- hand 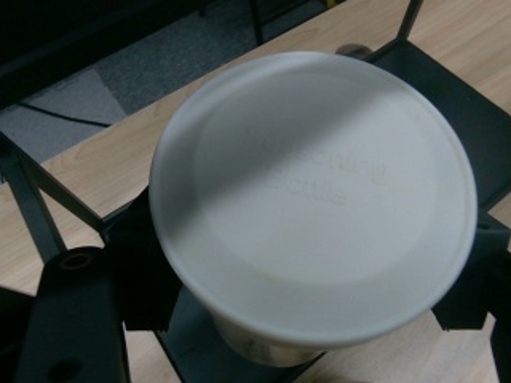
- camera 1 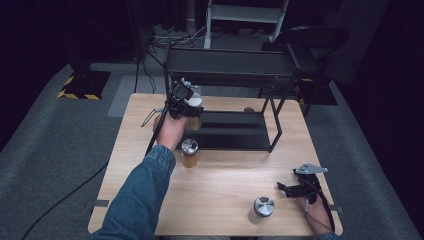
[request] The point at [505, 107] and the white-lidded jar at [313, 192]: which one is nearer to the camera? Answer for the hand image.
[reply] The white-lidded jar at [313, 192]
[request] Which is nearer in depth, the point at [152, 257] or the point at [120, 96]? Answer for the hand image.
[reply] The point at [152, 257]
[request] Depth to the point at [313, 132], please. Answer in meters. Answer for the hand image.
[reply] About 0.078 m
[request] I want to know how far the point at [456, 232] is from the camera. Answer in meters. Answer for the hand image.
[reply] About 0.070 m
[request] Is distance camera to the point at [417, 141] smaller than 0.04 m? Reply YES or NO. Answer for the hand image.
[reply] NO
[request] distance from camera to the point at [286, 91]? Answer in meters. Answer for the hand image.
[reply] About 0.082 m
